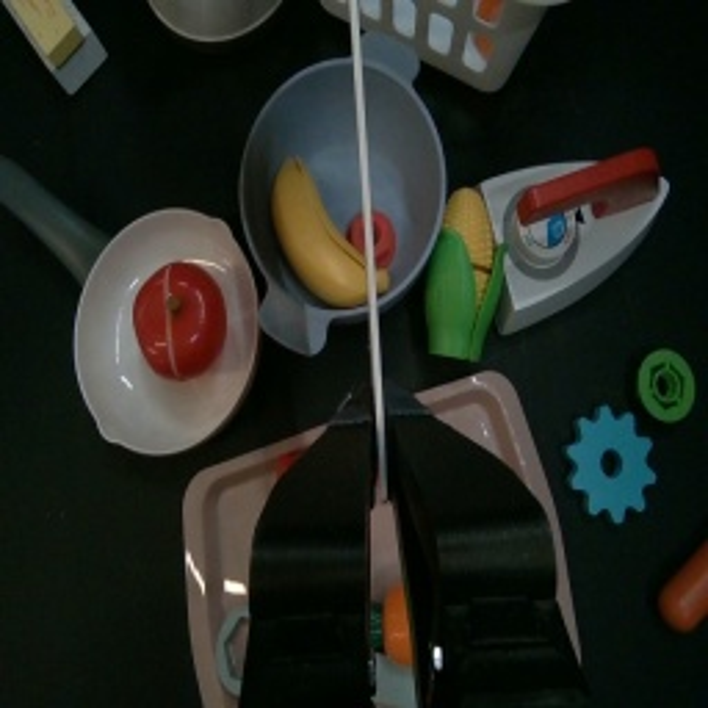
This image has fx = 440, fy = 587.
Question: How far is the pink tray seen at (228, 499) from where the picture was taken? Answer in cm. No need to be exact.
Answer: 29 cm.

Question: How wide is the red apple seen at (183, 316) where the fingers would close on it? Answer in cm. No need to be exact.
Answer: 5 cm.

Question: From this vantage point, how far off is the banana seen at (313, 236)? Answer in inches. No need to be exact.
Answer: 11 in.

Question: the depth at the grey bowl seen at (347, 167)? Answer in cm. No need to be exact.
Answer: 31 cm.

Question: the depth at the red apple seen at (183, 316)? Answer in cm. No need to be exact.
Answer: 26 cm.

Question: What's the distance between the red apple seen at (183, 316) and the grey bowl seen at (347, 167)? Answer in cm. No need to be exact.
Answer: 14 cm.

